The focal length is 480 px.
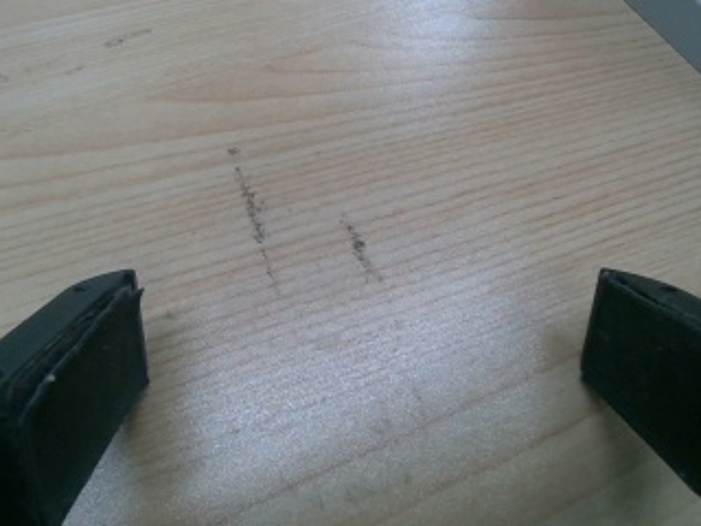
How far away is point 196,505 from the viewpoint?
0.087 meters

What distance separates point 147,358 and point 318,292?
0.039m

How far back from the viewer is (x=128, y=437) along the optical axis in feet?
0.298

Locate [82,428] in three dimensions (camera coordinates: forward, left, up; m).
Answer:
(0.064, 0.038, -0.023)

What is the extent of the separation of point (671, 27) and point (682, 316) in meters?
0.117

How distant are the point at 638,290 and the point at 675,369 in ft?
0.043

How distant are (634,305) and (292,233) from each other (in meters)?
0.070

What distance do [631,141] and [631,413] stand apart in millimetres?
80

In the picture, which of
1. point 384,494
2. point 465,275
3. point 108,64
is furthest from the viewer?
point 108,64

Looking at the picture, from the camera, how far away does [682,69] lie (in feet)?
0.472

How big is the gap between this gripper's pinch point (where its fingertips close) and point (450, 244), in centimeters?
2.6

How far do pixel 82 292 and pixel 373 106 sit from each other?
9.1 centimetres

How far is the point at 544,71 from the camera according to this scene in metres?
0.141

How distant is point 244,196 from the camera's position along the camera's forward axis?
11.7 centimetres

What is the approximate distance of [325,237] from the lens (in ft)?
0.372

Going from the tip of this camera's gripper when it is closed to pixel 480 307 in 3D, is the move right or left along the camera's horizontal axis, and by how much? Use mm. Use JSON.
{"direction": "right", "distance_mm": 28}

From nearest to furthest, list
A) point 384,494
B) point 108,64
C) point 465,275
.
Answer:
point 384,494, point 465,275, point 108,64

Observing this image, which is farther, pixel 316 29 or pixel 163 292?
pixel 316 29

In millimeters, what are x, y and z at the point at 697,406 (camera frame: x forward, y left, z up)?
(70, -48, -20)

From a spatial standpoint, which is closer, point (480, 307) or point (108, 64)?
point (480, 307)

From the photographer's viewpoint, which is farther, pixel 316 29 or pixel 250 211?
pixel 316 29

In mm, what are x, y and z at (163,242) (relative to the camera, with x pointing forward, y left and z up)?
(110, 45, 5)

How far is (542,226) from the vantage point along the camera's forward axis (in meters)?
0.118

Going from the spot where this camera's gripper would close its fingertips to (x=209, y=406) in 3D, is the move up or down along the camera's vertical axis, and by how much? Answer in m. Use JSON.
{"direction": "down", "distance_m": 0.022}

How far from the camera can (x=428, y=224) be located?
4.59 inches

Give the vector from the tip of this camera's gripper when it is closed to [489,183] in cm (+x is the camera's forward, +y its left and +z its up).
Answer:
(0.9, -3.5, 2.8)

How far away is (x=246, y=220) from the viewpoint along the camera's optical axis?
114 millimetres
